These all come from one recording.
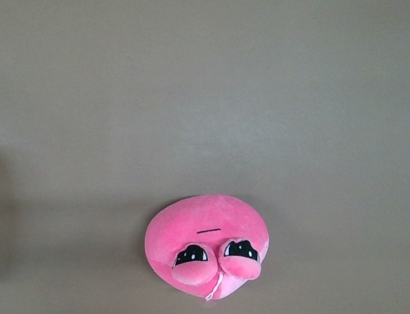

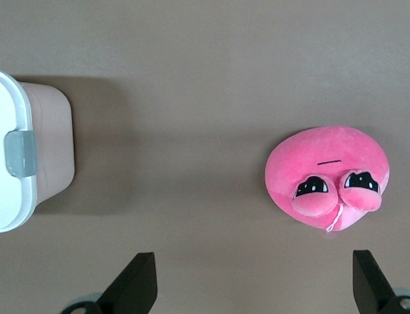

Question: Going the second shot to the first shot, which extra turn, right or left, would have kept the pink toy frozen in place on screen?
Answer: left

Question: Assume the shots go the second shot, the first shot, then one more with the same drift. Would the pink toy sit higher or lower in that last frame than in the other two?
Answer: lower

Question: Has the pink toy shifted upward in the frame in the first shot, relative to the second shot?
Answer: no

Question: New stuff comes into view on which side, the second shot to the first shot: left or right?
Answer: right

